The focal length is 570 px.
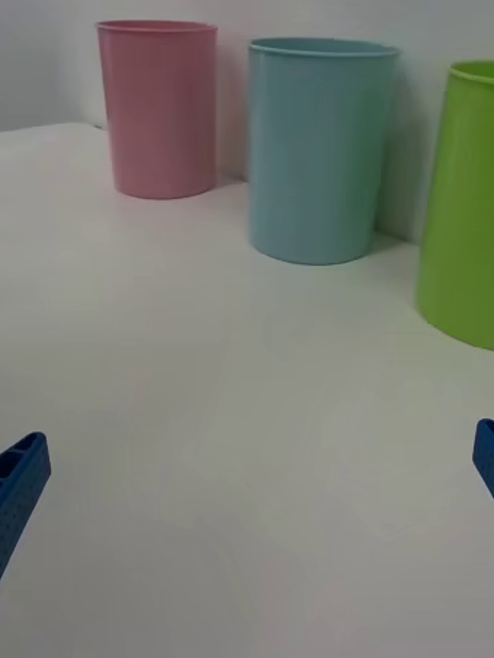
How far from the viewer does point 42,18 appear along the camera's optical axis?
1.12 meters

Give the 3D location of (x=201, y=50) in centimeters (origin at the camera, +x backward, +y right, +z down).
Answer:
(-70.5, -5.9, -35.8)

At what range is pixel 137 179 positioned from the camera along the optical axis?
78.2 centimetres

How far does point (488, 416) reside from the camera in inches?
16.73

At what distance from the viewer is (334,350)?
1.616 feet

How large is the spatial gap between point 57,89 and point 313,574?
1167mm

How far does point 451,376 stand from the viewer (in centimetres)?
46.4

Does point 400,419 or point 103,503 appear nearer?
point 103,503

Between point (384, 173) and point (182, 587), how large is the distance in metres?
0.53

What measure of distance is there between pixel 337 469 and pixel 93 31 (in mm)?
959

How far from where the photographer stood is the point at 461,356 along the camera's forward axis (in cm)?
48.8

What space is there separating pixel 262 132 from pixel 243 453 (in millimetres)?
347

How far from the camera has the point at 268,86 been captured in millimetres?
549

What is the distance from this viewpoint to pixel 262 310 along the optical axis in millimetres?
547

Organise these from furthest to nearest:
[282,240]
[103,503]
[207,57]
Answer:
[207,57]
[282,240]
[103,503]

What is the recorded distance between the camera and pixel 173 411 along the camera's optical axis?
1.387 ft

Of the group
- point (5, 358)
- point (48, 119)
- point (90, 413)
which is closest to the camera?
point (90, 413)

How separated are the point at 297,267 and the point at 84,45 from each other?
2.386 ft

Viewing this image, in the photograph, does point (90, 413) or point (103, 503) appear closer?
point (103, 503)

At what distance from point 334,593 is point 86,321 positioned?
32.2 centimetres

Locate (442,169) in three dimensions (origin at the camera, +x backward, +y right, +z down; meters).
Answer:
(-0.475, 0.167, -0.137)

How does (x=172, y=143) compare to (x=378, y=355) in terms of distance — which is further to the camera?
(x=172, y=143)

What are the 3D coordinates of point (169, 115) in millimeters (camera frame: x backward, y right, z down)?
(-730, -102, -280)
